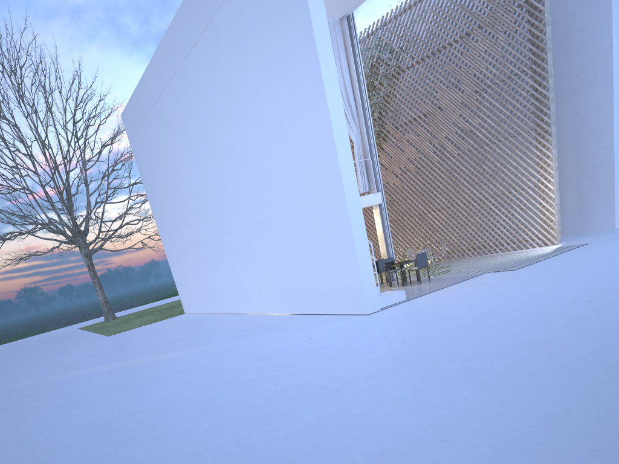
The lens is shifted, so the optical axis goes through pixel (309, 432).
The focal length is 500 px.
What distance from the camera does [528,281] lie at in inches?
217

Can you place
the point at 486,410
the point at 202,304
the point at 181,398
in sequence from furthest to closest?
the point at 202,304 > the point at 181,398 > the point at 486,410

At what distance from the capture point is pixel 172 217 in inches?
413

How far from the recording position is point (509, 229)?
325 inches

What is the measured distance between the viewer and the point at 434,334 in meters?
4.31

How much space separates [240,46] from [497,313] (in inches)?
186

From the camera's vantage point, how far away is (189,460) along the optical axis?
9.53 feet

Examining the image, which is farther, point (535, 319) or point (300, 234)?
point (300, 234)

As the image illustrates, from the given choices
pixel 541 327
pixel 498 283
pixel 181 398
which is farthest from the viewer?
pixel 498 283

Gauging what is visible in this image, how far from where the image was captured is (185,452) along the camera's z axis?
9.99 feet

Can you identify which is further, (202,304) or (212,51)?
(202,304)

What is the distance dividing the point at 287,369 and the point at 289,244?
322 cm

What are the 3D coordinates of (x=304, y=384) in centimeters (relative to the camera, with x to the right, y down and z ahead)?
(-3, -36, 382)

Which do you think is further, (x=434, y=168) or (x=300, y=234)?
(x=434, y=168)

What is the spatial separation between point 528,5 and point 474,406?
7.42 m

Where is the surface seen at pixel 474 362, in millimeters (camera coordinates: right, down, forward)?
(1109, -468, 3337)

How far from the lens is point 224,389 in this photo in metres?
4.29

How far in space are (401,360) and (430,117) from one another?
274 inches

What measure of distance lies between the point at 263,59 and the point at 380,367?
451 centimetres

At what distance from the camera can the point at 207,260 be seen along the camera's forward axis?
9.74m

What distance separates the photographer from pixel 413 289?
6964 mm

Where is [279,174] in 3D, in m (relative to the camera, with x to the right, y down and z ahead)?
(-0.39, -3.34, 6.45)

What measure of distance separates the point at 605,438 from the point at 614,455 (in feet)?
0.51
